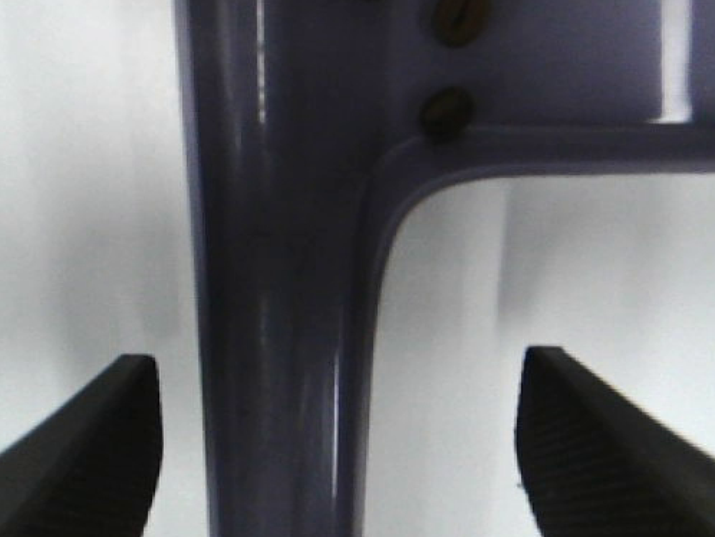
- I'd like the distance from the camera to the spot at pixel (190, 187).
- 0.125 metres
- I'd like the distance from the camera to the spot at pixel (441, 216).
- 0.132 metres
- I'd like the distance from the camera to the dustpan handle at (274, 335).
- 0.140 metres
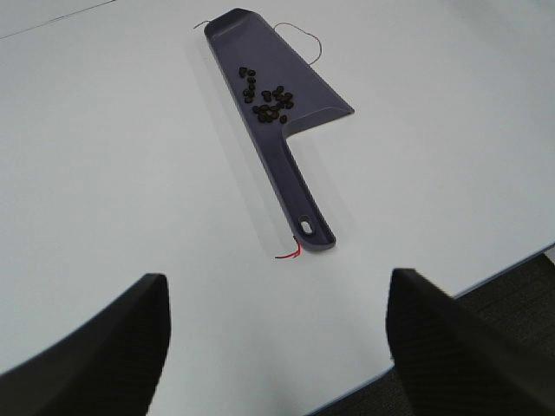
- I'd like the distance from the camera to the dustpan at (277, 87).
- 0.474 metres
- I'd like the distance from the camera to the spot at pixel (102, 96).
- 0.488 metres
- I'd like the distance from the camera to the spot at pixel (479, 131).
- 0.426 metres
